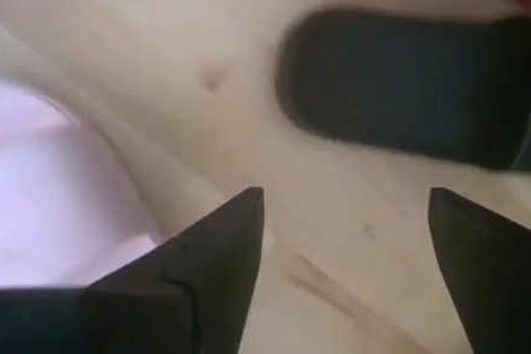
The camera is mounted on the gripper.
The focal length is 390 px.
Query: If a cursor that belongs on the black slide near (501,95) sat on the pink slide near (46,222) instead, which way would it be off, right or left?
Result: Left
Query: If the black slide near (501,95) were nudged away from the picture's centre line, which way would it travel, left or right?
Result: Right
